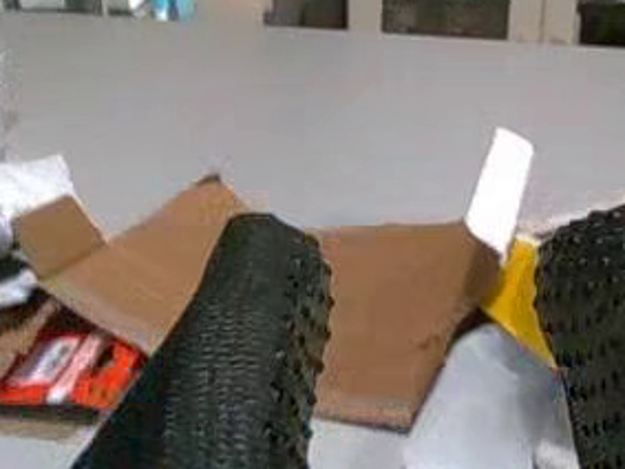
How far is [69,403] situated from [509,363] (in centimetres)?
15.8

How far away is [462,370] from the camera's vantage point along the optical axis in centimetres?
31.7

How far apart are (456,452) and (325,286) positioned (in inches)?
8.14

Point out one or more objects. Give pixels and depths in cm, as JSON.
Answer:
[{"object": "brown cardboard", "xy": [394, 313], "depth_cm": 38.2}, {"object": "small red pack", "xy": [65, 363], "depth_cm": 34.6}]

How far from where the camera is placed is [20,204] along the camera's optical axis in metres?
0.412

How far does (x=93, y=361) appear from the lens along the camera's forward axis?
348 mm

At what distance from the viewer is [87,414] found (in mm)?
330

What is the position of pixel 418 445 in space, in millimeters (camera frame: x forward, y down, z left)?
(295, 69, -35)

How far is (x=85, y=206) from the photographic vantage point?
48.8cm

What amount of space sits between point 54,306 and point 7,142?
242mm

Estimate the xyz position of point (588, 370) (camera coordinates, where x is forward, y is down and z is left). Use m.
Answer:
(0.089, 0.014, -0.028)

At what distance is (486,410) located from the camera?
0.995 feet

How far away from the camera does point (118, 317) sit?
36.6 cm

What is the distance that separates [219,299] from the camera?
0.264ft
